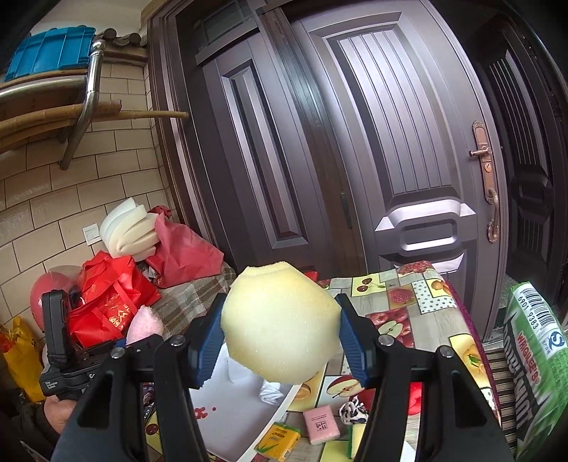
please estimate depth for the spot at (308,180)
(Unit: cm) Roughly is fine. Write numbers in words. Ninety-seven centimetres
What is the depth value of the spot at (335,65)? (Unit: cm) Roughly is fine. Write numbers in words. Seventy-four centimetres
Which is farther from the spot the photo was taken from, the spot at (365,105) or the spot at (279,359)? The spot at (365,105)
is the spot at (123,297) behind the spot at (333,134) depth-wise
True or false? False
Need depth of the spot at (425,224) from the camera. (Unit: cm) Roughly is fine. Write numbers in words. Eighty-two centimetres
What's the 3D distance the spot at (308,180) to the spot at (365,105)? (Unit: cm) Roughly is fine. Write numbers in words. Forty-four centimetres
